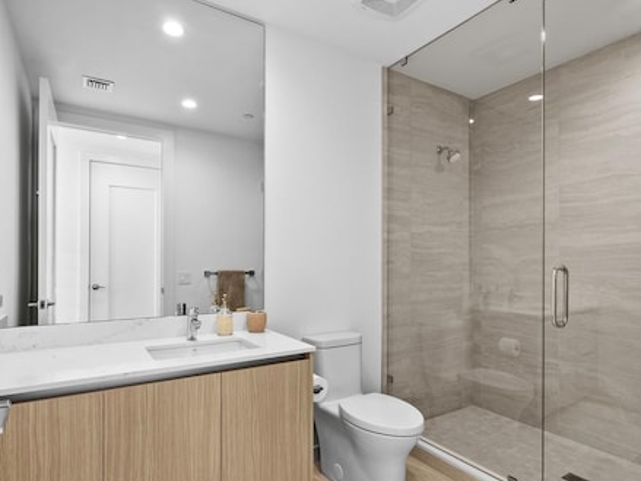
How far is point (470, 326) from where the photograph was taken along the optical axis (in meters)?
2.64

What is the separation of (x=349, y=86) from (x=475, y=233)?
125 cm

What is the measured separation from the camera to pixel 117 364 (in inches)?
55.3

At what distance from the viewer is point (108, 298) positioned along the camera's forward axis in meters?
1.83

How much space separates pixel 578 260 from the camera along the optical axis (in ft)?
7.40

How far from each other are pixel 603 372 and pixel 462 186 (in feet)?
4.46

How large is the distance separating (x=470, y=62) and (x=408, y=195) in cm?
87

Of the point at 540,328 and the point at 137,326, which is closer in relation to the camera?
the point at 137,326

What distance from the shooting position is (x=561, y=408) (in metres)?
2.23

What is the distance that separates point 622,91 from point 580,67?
10.2 inches

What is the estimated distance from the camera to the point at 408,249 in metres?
2.70

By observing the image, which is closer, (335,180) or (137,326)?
(137,326)

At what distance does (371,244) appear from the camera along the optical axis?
8.79ft

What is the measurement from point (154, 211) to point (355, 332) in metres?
1.36

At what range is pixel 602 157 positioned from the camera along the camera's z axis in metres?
2.22

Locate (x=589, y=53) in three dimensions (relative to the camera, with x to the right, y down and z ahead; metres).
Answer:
(1.46, -1.01, 2.24)

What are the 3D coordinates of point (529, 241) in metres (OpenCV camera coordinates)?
(1.24, 0.01, 2.38)

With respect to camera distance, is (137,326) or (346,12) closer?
(137,326)

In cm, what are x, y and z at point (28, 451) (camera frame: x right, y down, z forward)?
(-86, 62, 117)

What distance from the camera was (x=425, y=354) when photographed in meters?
2.66

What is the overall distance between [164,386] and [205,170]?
114 cm
